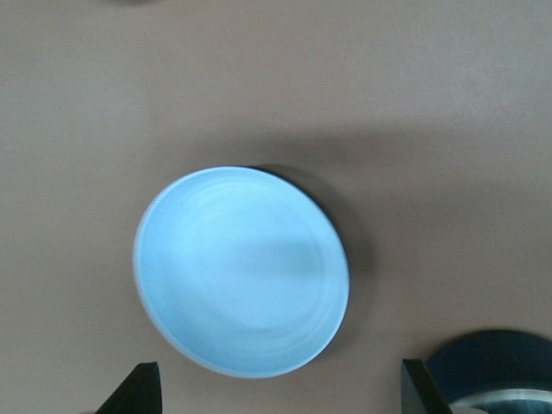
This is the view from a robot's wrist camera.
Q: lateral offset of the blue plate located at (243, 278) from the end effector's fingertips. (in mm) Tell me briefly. It comes to 48mm to the left.
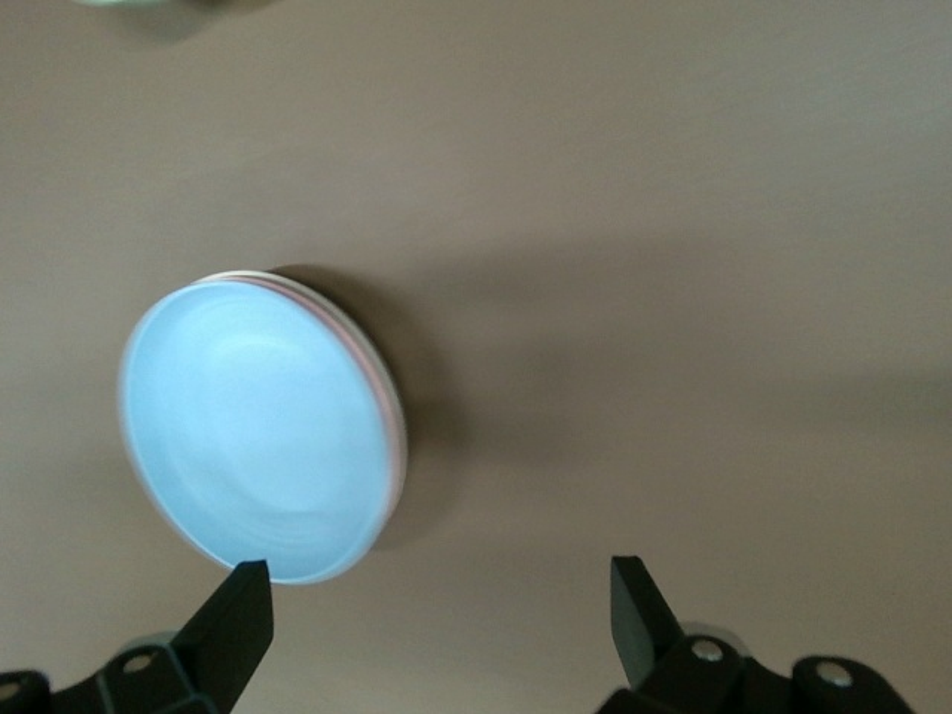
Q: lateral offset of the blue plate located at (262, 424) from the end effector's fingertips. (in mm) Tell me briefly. It comes to 126mm to the left.
